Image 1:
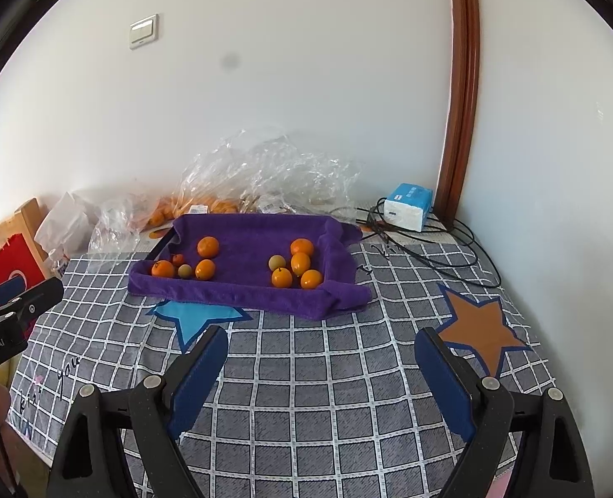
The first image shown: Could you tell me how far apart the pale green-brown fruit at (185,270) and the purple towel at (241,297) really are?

A straight line from the pale green-brown fruit at (185,270) to the purple towel at (241,297) would be 127 millimeters long.

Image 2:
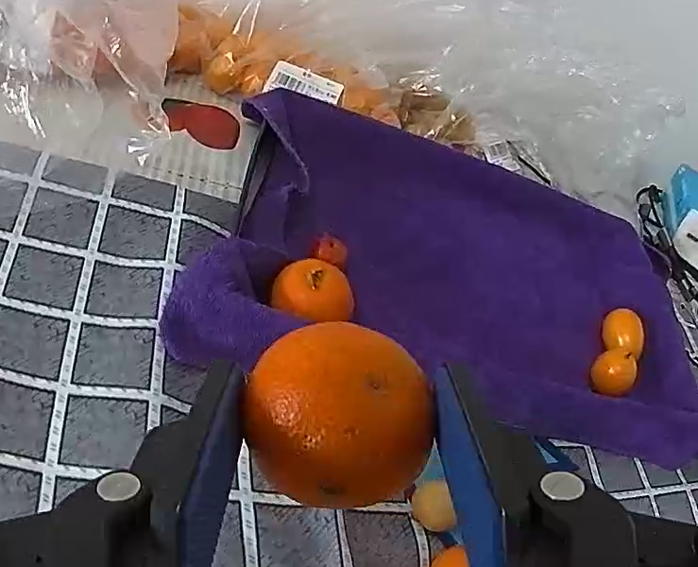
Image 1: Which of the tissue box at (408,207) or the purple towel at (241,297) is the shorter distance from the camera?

Comparing how far the tissue box at (408,207) and the purple towel at (241,297) are from the camera, the nearer is the purple towel.

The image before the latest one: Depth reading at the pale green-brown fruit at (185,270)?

Measured from the camera, the pale green-brown fruit at (185,270) is 398 millimeters away.

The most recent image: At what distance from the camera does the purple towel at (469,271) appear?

The purple towel at (469,271) is at a depth of 391 millimeters.

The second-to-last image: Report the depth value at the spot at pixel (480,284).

Looking through the camera, the spot at pixel (480,284) is about 382 millimeters away.

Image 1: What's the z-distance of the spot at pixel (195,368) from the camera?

The spot at pixel (195,368) lies at roughly 78 millimeters from the camera.

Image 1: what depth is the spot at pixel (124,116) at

The depth of the spot at pixel (124,116) is 501 millimeters.

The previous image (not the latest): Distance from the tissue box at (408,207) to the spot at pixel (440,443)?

As the crow flies, the spot at pixel (440,443) to the tissue box at (408,207) is 440 millimeters.

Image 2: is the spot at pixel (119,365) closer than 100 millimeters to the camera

no

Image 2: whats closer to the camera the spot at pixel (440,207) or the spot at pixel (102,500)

When the spot at pixel (440,207) and the spot at pixel (102,500) are compared by distance to the camera, the closer is the spot at pixel (102,500).

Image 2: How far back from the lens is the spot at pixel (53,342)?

The camera is separated from the spot at pixel (53,342) by 242 millimeters.

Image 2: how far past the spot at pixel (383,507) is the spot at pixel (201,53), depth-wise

The spot at pixel (201,53) sits deeper in the scene than the spot at pixel (383,507), by 169 millimeters.

